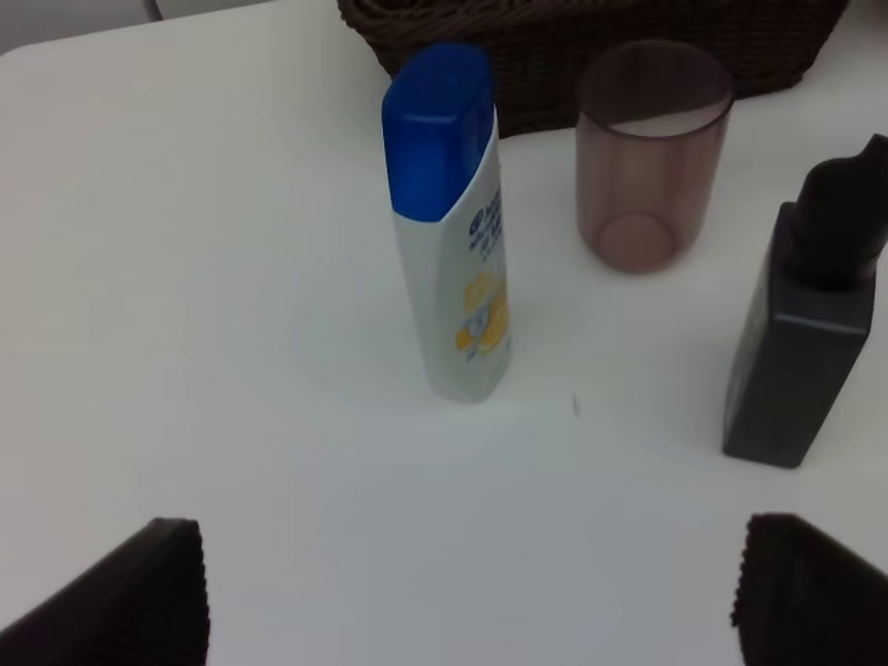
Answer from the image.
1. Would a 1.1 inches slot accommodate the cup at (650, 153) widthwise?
Nope.
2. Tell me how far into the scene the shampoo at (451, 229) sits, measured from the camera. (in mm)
311 millimeters.
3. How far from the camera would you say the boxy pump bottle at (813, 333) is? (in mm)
295 millimeters.
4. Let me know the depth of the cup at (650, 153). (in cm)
37.0 centimeters.
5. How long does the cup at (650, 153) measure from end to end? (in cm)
11.5 centimeters.
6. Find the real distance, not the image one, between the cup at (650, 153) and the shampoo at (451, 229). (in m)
0.113 meters.
